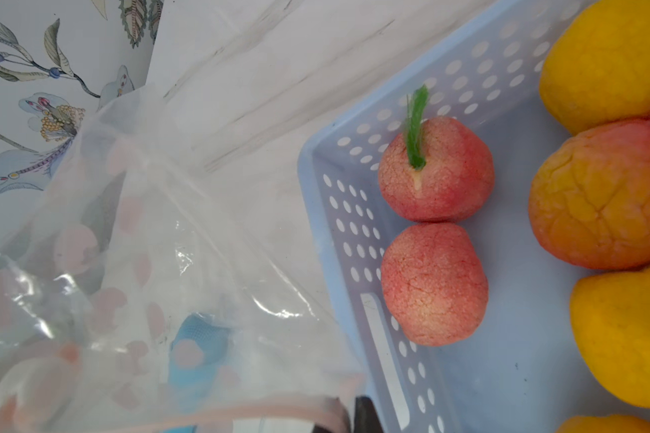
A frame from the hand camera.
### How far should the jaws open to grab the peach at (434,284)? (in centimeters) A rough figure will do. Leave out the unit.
5

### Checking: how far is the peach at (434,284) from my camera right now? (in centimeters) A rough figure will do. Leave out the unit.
17

